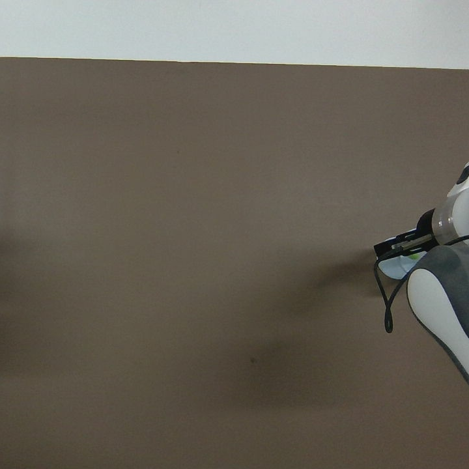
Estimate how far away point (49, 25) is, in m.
0.939
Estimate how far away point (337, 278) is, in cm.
87.9
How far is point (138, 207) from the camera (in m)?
0.893
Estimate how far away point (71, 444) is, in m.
0.821
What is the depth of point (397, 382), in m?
0.850
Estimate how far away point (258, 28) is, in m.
0.947
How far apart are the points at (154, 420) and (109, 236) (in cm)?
35.7
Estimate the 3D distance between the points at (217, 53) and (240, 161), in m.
0.240
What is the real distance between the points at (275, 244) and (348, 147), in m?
0.253
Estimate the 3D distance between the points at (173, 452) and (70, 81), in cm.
75.9
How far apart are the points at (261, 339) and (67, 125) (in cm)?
57.7
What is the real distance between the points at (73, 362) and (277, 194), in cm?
51.6
